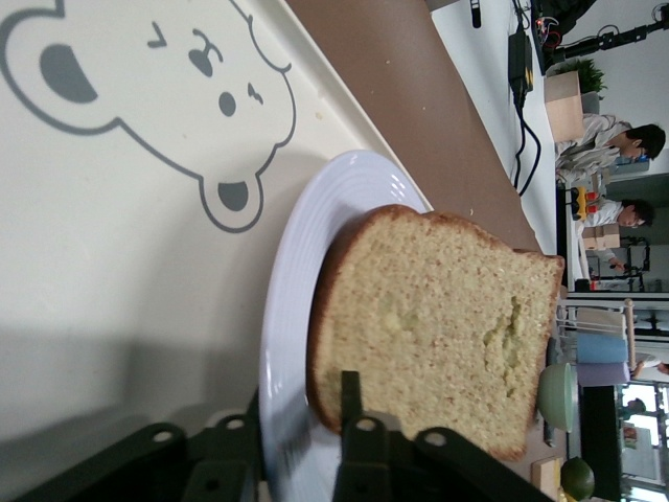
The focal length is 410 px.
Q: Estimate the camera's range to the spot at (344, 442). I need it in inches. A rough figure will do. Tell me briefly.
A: 4 inches from the camera.
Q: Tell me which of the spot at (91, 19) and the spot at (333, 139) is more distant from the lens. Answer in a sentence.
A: The spot at (333, 139), it's more distant.
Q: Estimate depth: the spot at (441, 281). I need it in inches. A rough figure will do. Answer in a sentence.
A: The camera is 7 inches from the spot at (441, 281).
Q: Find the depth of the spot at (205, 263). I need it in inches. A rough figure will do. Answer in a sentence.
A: The depth is 6 inches.
